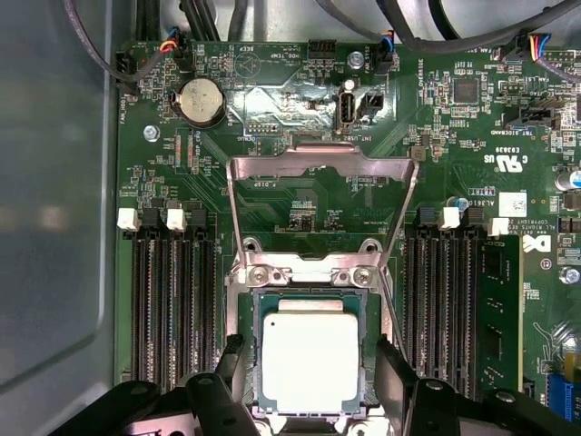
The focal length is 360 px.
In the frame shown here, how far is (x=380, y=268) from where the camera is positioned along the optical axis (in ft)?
0.532

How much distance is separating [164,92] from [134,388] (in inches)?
5.01

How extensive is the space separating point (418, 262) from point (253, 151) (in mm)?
91

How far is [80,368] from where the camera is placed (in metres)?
0.143

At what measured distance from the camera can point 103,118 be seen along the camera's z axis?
15.8cm

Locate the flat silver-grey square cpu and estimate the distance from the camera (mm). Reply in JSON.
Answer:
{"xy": [310, 362], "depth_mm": 157}

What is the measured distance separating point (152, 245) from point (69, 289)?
0.037m

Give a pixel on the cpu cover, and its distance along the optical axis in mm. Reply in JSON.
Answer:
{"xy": [272, 166], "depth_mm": 116}

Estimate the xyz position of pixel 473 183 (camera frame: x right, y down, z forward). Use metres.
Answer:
(0.086, -0.019, 0.167)

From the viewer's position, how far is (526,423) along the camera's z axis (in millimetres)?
87

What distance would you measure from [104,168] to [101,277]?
0.048 metres

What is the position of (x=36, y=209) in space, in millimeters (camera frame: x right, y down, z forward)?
(-83, -5, 117)

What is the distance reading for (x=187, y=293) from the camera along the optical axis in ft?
0.533

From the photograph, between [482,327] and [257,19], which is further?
[257,19]

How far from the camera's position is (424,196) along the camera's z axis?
0.546 feet

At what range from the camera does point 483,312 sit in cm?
15.6

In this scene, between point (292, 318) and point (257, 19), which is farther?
point (257, 19)

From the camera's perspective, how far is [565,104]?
16.6cm

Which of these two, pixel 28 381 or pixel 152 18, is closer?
pixel 28 381

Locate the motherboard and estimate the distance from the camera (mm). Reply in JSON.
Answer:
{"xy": [318, 204], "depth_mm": 166}
